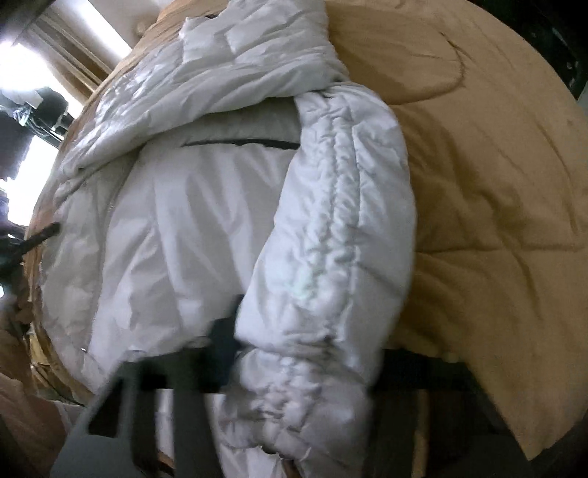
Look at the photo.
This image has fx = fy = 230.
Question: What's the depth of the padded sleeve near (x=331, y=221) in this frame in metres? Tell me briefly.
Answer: I'd say 0.080 metres.

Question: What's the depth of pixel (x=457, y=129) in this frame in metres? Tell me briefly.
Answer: I'd say 0.117 metres.

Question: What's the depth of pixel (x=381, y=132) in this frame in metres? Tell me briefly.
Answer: I'd say 0.095 metres.

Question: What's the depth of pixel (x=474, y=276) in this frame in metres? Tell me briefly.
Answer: I'd say 0.096 metres.

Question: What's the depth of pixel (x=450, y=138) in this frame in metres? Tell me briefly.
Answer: I'd say 0.118 metres.

